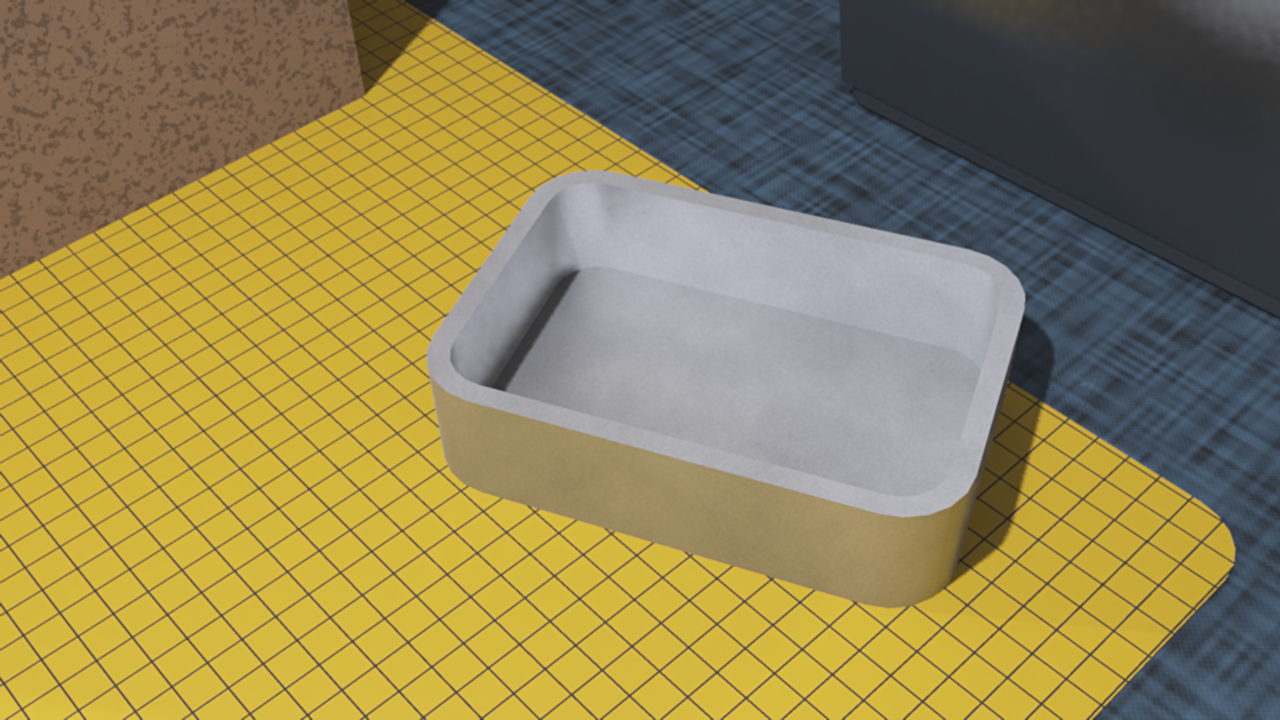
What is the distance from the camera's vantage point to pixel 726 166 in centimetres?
45.6

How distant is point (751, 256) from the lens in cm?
39.3

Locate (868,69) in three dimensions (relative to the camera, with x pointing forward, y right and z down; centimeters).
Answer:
(46.0, 7.4, -9.4)

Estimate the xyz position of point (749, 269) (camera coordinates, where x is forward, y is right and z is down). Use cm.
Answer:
(39.6, 3.1, -2.5)

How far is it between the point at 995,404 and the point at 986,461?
1.40 inches

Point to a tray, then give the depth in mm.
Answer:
(734, 374), 384 mm

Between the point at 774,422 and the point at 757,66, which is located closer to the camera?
the point at 774,422

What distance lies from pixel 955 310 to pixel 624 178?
9.8 cm

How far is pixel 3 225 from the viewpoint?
41.6cm

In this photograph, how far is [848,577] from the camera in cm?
32.9

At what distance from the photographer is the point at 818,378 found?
1.254 ft

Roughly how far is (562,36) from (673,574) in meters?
0.244

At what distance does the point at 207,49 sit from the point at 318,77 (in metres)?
0.044

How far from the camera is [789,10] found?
52.1cm

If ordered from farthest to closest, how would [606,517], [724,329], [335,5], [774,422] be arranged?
[335,5], [724,329], [774,422], [606,517]

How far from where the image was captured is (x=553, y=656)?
1.069 feet

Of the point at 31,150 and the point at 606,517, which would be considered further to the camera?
the point at 31,150

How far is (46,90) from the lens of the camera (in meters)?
0.404
